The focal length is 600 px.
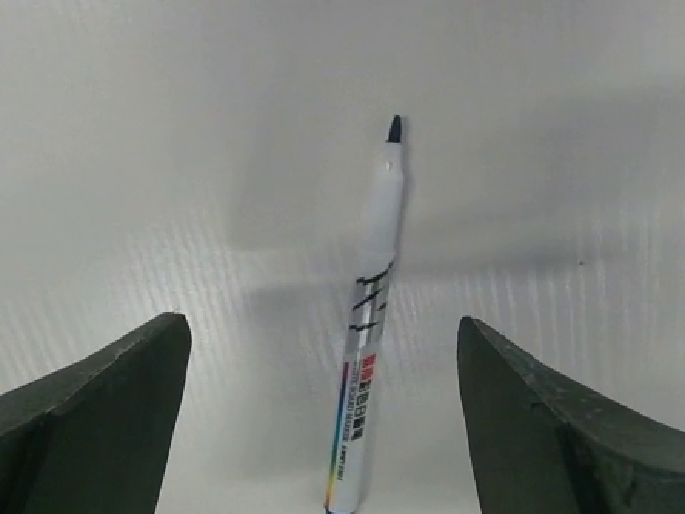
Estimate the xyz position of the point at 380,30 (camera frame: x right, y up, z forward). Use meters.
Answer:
(0.010, 0.056, 0.149)

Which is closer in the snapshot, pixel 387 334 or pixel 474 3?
pixel 474 3

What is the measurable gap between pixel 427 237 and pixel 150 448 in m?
0.090

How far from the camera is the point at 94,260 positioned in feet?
0.575

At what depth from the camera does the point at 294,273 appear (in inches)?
6.86

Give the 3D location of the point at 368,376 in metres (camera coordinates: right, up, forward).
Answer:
(0.008, -0.037, 0.185)

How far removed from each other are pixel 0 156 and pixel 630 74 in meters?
0.168

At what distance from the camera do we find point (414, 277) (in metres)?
0.173

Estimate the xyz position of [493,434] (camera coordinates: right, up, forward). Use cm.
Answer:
(2.6, -3.0, 10.3)

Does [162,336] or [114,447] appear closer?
[114,447]

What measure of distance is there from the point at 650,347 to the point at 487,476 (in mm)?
99

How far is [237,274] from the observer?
17.5cm

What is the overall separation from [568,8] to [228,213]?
102 mm

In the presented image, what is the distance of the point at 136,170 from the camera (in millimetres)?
165

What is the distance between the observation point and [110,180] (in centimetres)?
16.6

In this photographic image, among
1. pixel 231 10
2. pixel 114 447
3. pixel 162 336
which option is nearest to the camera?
pixel 114 447

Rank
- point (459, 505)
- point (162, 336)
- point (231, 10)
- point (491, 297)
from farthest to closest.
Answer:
point (459, 505) → point (491, 297) → point (231, 10) → point (162, 336)

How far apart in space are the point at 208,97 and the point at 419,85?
0.055 meters

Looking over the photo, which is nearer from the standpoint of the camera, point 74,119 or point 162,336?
point 162,336

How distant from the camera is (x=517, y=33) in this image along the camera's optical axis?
148 mm

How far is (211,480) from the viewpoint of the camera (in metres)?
0.204

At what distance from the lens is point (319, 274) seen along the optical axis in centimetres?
17.4

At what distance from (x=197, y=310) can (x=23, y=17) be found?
90mm
